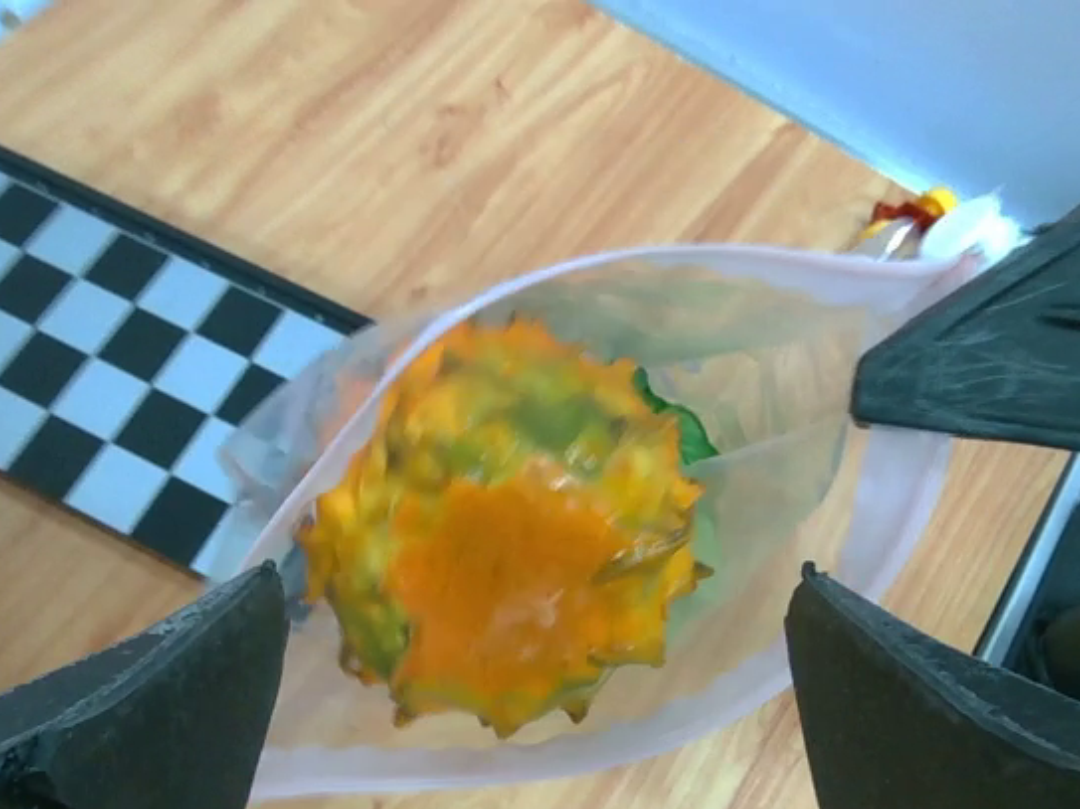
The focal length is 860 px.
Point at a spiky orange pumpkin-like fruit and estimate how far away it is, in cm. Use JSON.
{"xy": [492, 537], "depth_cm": 17.5}
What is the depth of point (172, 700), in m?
0.100
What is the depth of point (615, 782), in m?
0.419
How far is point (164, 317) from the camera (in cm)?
44.9
